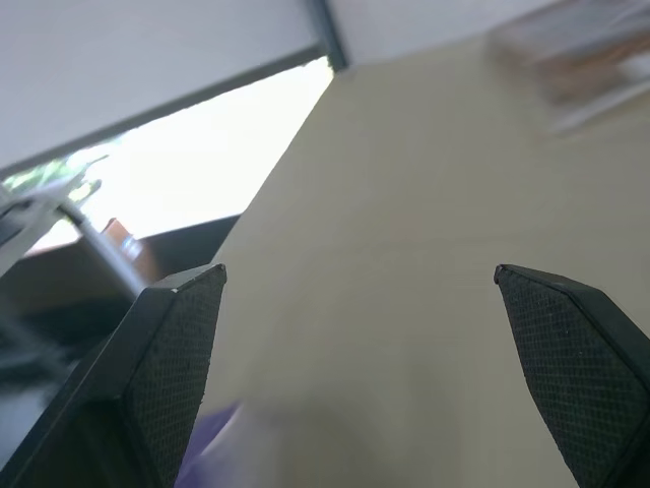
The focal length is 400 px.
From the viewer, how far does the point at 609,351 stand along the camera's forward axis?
6.3 cm

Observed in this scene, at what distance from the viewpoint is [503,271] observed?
104mm

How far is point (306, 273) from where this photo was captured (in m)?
0.321

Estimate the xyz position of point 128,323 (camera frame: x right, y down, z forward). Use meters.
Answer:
(-0.033, 0.013, 0.067)

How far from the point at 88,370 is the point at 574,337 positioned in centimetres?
8.2

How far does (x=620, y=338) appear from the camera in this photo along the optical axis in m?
0.064

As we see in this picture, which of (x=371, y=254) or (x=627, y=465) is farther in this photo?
(x=371, y=254)

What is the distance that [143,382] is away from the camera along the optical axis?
60 mm

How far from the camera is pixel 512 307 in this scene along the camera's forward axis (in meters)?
0.098

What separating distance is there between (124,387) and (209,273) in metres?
0.041

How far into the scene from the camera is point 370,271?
0.966ft

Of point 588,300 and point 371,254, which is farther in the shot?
point 371,254

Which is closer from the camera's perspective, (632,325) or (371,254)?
(632,325)

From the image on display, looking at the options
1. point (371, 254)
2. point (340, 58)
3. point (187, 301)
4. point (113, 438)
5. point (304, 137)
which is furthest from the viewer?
point (340, 58)

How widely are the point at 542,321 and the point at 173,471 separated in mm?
76

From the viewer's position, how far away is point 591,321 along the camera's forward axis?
68 millimetres

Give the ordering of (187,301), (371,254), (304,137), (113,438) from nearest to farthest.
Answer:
(113,438)
(187,301)
(371,254)
(304,137)

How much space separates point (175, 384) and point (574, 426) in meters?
0.072

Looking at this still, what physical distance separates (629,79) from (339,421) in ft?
1.193

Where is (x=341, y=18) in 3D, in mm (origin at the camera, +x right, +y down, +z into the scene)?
(28, -425, 740)

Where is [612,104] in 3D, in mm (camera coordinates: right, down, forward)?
(233, -117, 324)

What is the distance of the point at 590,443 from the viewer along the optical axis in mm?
68

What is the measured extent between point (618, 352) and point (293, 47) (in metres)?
0.919
